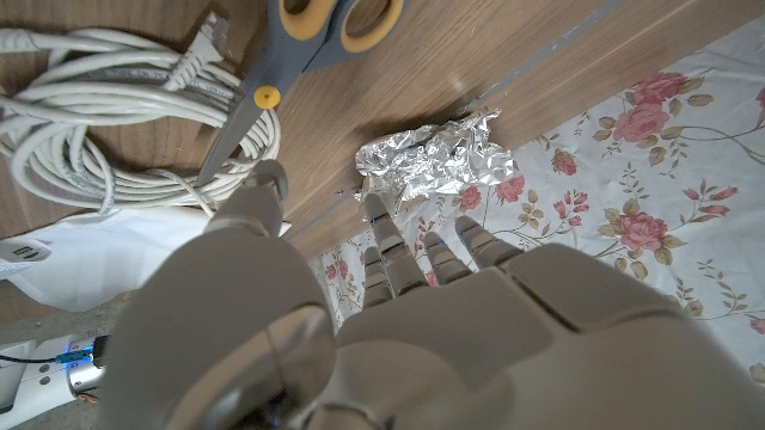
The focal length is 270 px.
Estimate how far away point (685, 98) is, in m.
0.38
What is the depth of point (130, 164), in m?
0.24
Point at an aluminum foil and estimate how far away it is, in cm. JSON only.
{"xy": [439, 154], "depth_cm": 30.1}
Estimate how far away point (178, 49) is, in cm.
16.1
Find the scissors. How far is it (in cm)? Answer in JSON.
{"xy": [308, 43], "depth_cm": 15.5}
